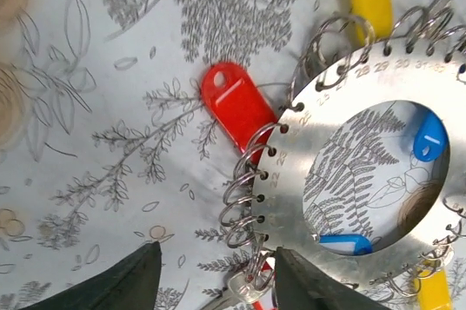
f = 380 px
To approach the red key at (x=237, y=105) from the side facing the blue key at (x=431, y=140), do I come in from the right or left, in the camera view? Right.
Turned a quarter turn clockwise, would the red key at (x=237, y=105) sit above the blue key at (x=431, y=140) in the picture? Yes.
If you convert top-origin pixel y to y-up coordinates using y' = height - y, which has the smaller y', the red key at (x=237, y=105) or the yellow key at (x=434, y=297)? The yellow key.
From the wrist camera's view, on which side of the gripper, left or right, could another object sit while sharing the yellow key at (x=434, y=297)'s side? Right.
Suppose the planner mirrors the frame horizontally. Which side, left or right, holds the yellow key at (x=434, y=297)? Left.
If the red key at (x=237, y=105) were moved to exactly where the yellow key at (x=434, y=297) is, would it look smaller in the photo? Yes.
